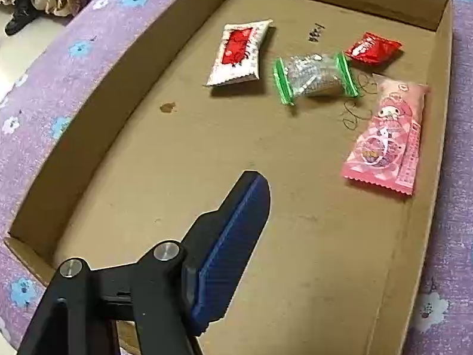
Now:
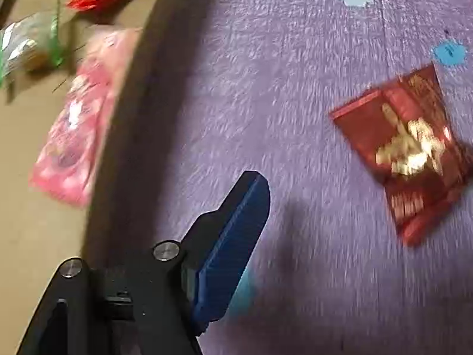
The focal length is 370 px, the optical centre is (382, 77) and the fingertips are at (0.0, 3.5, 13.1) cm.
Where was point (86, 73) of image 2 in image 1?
[393, 106]
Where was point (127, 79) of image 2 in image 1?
[431, 116]
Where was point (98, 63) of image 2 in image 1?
[401, 101]
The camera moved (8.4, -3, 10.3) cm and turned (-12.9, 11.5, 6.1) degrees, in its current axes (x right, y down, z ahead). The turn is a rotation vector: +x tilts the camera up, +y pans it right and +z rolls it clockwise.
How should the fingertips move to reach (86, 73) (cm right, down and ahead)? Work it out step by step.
Match in image 1: (393, 106)
Lens distortion: too large to triangulate
Depth by eye ~ 11.7 cm
Right of the camera ~ -12.3 cm
Down from the camera ~ -0.2 cm
From the fingertips = (right, down, depth) - fingertips = (-12.3, -0.2, 11.7) - (0.0, 3.5, 13.1) = (-12.3, -3.7, -1.4) cm
Between the fingers? no
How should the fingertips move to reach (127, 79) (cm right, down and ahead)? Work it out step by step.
Match in image 1: (431, 116)
Lens distortion: too large to triangulate
Depth by eye ~ 11.1 cm
Right of the camera ~ -9.3 cm
Down from the camera ~ 0.1 cm
From the fingertips = (right, down, depth) - fingertips = (-9.3, 0.1, 11.1) - (0.0, 3.5, 13.1) = (-9.3, -3.4, -2.0) cm
Between the fingers? no
